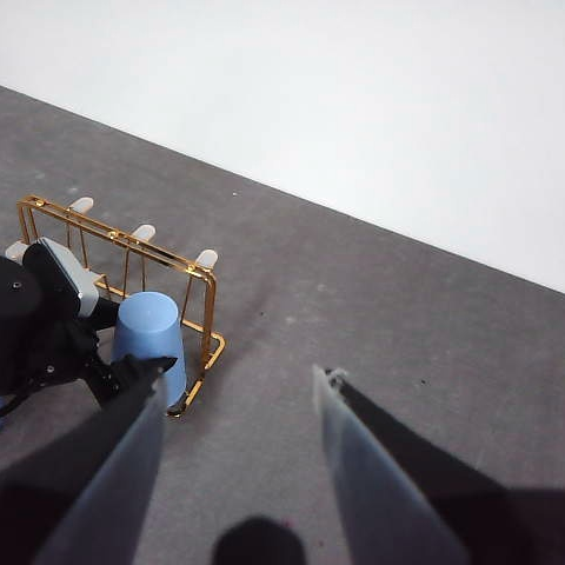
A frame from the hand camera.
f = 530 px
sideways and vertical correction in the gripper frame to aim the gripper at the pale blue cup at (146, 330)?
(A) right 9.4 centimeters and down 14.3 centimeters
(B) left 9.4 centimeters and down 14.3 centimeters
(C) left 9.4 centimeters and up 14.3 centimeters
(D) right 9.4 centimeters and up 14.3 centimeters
B
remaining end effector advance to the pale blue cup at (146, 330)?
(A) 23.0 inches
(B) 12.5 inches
B
